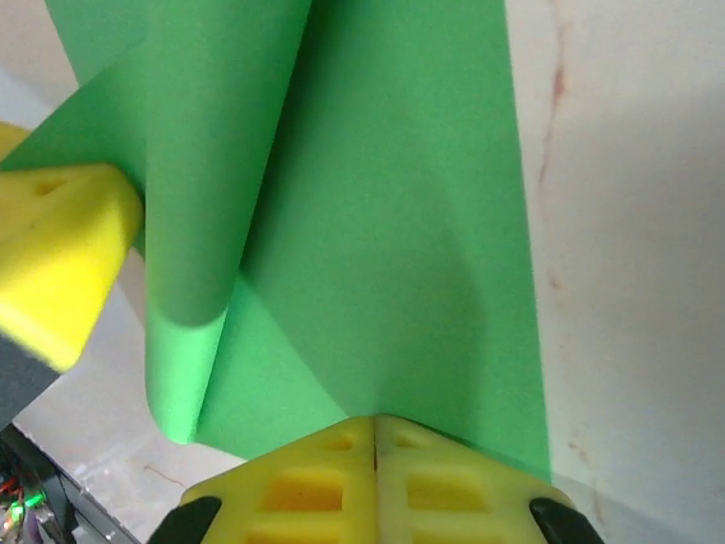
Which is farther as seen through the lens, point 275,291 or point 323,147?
point 275,291

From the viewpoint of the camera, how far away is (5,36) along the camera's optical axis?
135 millimetres

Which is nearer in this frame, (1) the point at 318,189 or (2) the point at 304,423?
(1) the point at 318,189

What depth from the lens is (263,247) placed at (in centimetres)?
9.4

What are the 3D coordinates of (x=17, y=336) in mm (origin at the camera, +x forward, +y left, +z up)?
(88, 60, -11)

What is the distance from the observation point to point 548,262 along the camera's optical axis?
0.200ft

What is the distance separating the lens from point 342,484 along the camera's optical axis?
70mm

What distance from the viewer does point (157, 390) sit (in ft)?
0.395

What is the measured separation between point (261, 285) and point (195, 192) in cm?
2.8

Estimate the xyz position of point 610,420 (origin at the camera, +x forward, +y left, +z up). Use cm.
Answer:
(6.4, -3.2, -1.9)

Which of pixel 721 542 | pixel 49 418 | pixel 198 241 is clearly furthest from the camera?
pixel 49 418

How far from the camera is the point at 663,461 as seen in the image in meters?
0.061

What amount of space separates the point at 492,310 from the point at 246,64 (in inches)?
1.78

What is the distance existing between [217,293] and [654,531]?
7.8 centimetres

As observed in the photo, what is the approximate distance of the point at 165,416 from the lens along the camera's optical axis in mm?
128

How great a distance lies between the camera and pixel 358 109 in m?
0.069

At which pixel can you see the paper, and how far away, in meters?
[397,211], 0.072 meters
